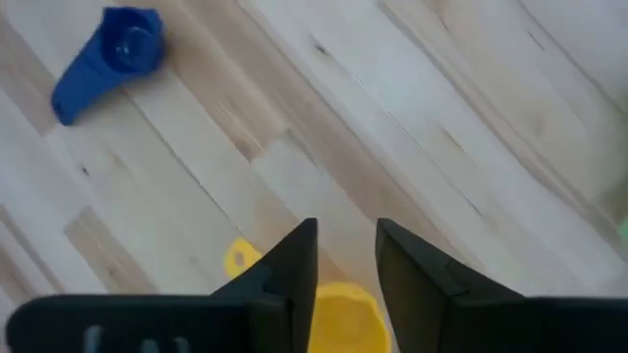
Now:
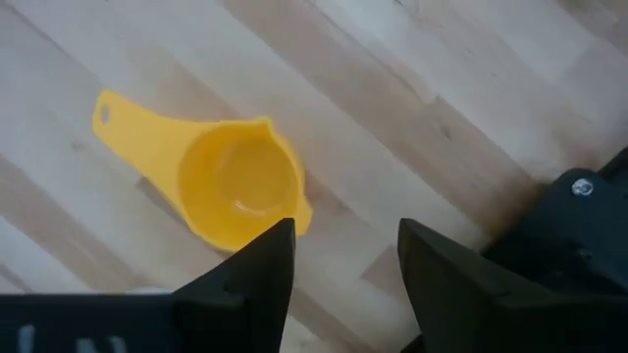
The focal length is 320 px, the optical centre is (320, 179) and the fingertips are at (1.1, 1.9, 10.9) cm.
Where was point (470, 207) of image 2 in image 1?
out of view
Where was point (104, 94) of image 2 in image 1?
[238, 242]
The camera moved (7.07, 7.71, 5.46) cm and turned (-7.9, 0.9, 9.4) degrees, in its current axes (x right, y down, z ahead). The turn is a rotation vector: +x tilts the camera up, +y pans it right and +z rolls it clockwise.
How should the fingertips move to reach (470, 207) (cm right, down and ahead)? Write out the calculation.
In image 1: out of view, so can't triangulate
Estimated depth ≈ 19.7 cm
Right of the camera = (x − centre x) × depth / focal length = (470 − 320) × 19.7 / 320 = 9.2 cm
Down from the camera = (y − centre y) × depth / focal length = (207 − 179) × 19.7 / 320 = 1.7 cm
Offset = (right, down, depth) − fingertips = (9.2, 1.7, 19.7) − (1.1, 1.9, 10.9) = (8.1, -0.2, 8.8) cm
Would closing now pinch that exact spot? no
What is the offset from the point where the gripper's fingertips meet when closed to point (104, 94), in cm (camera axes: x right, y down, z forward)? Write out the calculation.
In image 1: (238, 242)
Lens distortion: small
Corrected for the turn = (238, 242) rotated by (7.9, -0.9, -9.4) degrees = (242, 210)
Disparity in x = 242 − 104 = 138 px
Pixels from centre = 242 − 320 = -78 px
Depth = (focal length × move right − pixels from centre × move ahead) / disparity = (320 × 7.07 − (-78) × 5.46) / 138 = (2262.4 − (-425.88)) / 138 = 2688.28 / 138 = 19.5 cm
Right of the camera ≈ -13.3 cm
Down from the camera ≈ -5.3 cm
Offset = (right, down, depth) − fingertips = (-13.3, -5.3, 19.5) − (1.1, 1.9, 10.9) = (-14.4, -7.2, 8.6) cm
Would closing now pinch that exact spot? no
